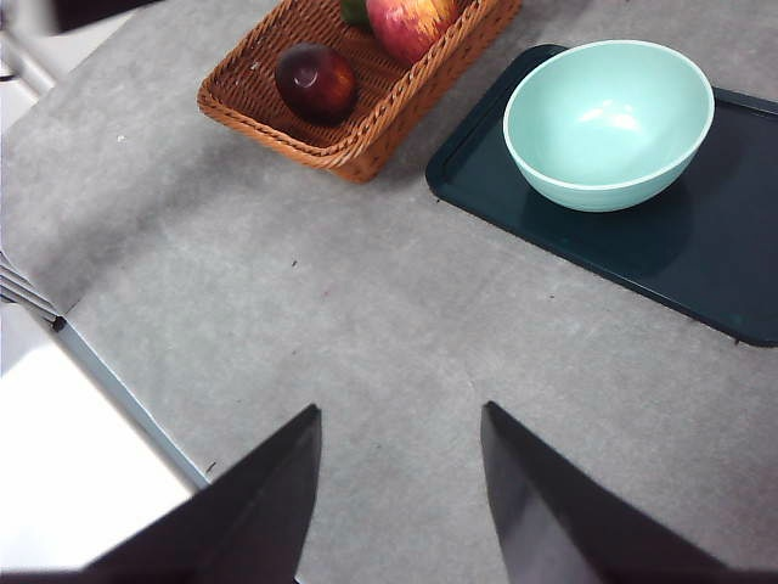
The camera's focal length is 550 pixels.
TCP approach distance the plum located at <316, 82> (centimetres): 37.2
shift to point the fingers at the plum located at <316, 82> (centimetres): left 6.6, then up 6.8
